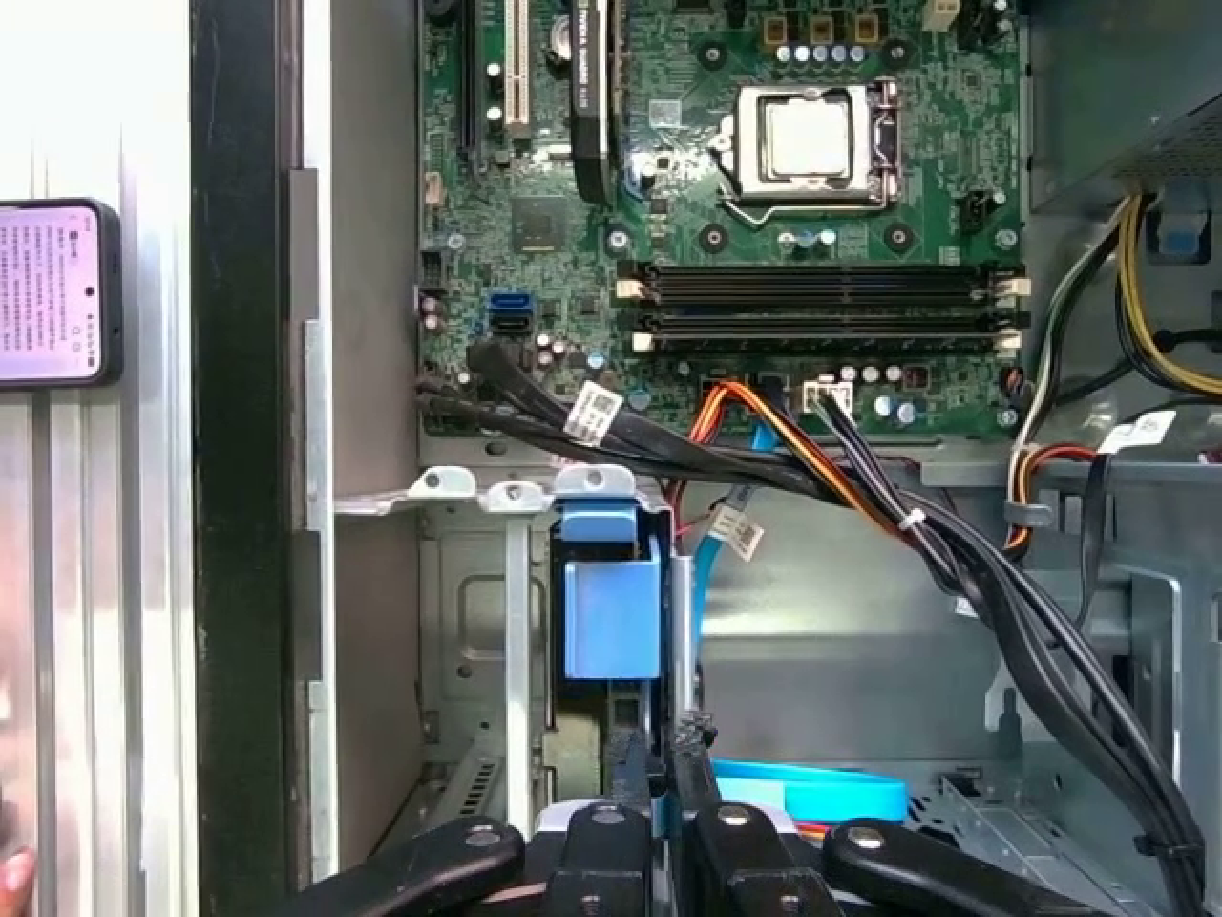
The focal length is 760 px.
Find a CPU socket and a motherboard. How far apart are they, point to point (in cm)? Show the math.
CPU socket: pixel (799, 148), depth ~ 30.3 cm
Motherboard: pixel (680, 195), depth ~ 30.9 cm
Gap in the image plane ~ 5.1 cm
Depth gap = 30.9 - 30.3 = 0.6 cm
Straight-line distance = sqrt(gap in the image plane**2 + depth gap**2) = sqrt(5.1**2 + 0.6**2) = 5.1 cm
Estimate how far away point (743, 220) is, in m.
0.308
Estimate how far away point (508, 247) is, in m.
0.310
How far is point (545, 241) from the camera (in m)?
0.309
